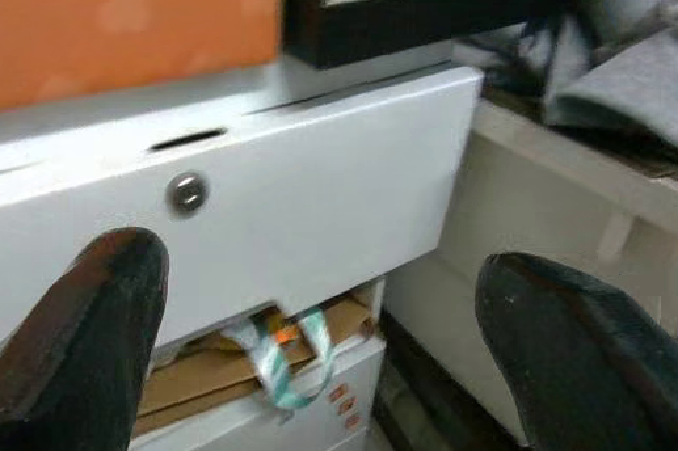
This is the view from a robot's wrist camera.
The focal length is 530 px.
**Tell me how wide the round lock near (188, 188) is.**
roughly 0.8 inches

**Identify whichever of the top drawer near (328, 188) and the round lock near (188, 188) lies farther from the camera.**
the top drawer

**How far is the top drawer near (328, 188) from the round lock near (188, 188)?**
roughly 3.7 inches

